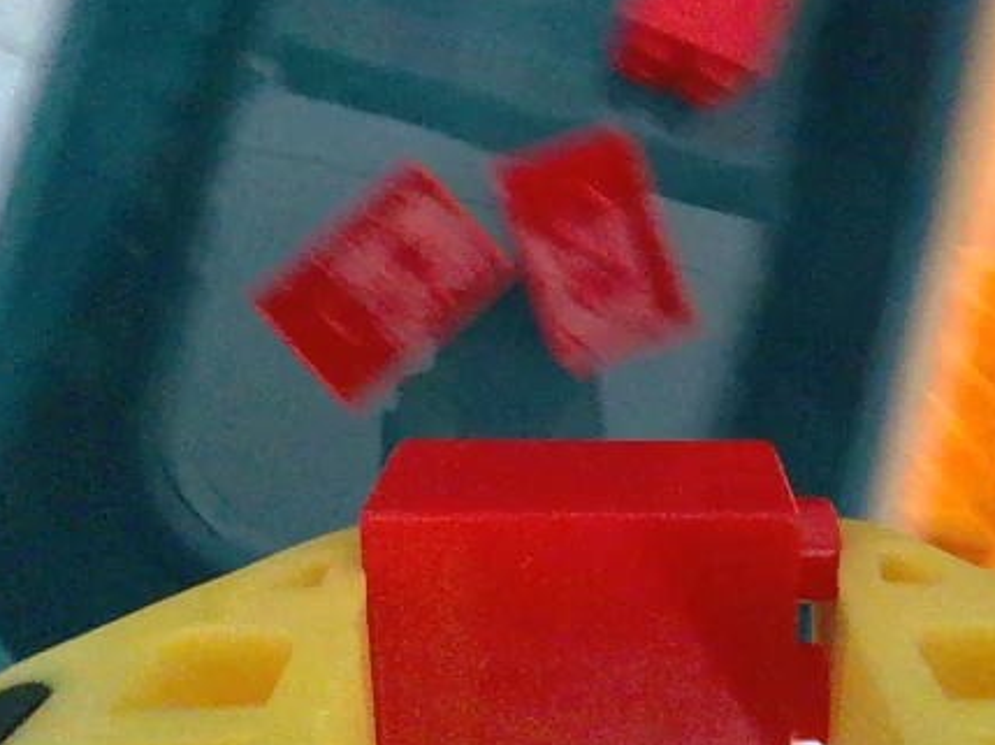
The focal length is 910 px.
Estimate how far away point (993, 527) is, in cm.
20.5
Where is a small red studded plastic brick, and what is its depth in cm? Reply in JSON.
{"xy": [409, 268], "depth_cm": 19.9}
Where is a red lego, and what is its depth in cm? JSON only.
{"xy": [585, 599], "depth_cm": 7.2}
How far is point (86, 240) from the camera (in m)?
0.179
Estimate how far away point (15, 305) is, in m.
0.160
